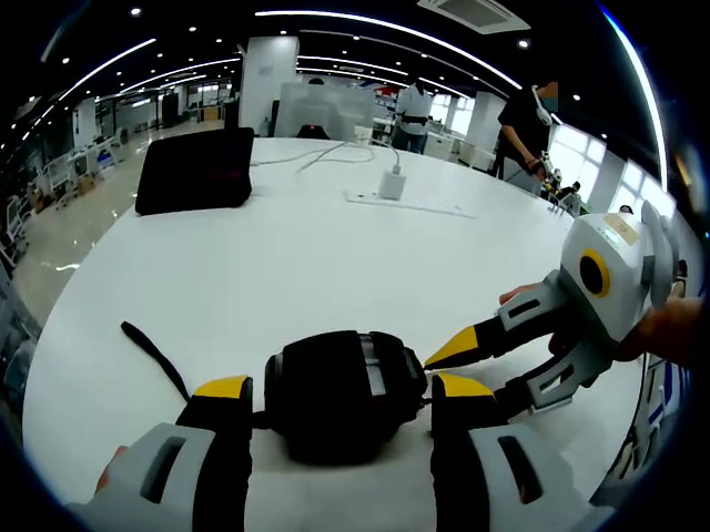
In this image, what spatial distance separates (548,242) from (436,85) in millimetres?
6668

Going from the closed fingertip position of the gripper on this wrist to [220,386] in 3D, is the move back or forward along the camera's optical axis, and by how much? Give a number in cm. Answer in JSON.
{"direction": "back", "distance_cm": 3.0}

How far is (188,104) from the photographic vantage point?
3.35m

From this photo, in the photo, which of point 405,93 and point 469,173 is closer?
point 469,173

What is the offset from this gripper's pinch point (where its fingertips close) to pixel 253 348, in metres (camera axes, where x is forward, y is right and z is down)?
(0.071, -0.088, 0.009)

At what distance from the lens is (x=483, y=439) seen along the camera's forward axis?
5.1cm

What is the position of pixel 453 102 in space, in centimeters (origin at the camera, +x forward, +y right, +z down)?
(475.5, 281.4, -464.8)

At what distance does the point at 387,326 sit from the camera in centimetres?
22.6

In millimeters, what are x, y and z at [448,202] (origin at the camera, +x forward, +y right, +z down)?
(532, 244, -174)

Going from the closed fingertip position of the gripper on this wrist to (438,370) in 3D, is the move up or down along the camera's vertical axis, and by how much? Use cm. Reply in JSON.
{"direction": "down", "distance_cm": 3.2}

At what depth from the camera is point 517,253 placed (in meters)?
0.41

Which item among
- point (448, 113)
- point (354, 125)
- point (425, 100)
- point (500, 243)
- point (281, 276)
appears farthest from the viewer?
point (448, 113)

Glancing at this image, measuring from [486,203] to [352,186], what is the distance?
0.44m

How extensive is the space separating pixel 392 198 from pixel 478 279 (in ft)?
0.78

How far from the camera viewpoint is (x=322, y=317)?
224 millimetres

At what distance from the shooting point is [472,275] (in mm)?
312

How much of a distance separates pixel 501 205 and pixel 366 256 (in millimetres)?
642

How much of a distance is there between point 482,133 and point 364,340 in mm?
6654

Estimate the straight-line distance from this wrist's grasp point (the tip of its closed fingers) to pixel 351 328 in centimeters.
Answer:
10.3

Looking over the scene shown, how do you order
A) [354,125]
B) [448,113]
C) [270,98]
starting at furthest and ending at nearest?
[448,113]
[270,98]
[354,125]

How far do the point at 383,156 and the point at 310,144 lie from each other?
0.28 meters

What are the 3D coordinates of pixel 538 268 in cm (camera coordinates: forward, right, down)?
(37.9, 39.6, -0.7)

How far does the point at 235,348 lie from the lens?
18.3 centimetres

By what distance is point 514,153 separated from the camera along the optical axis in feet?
3.58

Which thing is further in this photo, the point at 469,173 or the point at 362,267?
the point at 469,173

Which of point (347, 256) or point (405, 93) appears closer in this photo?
point (347, 256)

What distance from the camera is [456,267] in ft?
1.05
